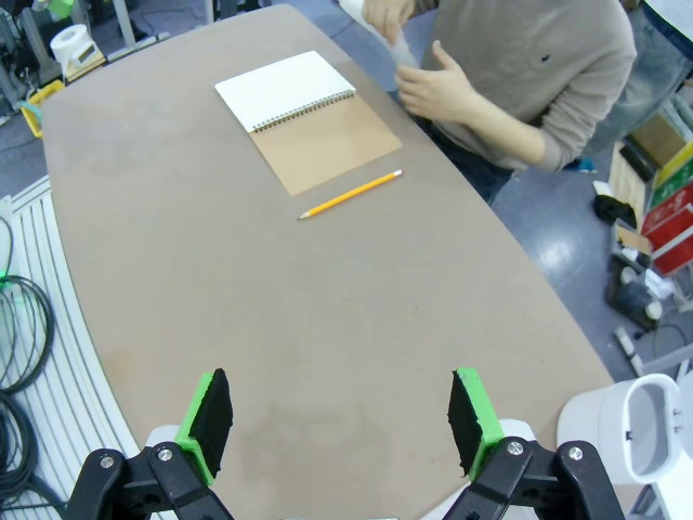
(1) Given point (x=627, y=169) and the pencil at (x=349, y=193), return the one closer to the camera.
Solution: Between point (x=627, y=169) and the pencil at (x=349, y=193), the one closer to the camera is the pencil at (x=349, y=193).
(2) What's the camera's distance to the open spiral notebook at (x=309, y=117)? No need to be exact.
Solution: The range from the camera to the open spiral notebook at (x=309, y=117) is 617 millimetres.
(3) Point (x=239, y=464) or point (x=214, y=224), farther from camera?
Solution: Measured from the camera, the farther of point (x=239, y=464) and point (x=214, y=224) is point (x=214, y=224).
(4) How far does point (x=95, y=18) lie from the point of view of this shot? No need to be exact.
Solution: Point (x=95, y=18) is at a depth of 1961 millimetres.
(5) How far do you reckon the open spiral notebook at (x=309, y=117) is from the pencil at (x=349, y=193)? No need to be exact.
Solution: Measured point to point, the open spiral notebook at (x=309, y=117) and the pencil at (x=349, y=193) are 166 millimetres apart.
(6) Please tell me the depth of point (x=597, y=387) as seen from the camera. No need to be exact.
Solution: Point (x=597, y=387) sits 490 millimetres from the camera.
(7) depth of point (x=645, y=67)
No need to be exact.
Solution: The z-distance from the camera to point (x=645, y=67) is 1188 millimetres.
